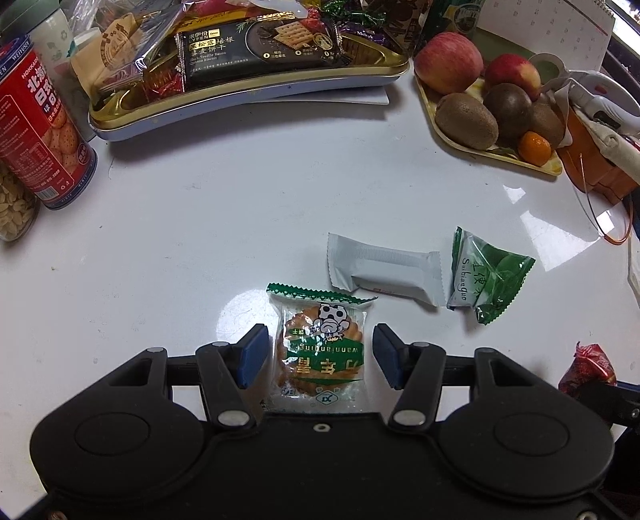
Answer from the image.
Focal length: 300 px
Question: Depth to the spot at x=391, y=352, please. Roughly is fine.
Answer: 110 mm

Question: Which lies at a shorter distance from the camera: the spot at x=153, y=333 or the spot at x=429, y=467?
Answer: the spot at x=429, y=467

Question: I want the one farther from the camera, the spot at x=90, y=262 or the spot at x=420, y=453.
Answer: the spot at x=90, y=262

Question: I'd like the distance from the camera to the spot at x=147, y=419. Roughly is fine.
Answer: 53 mm

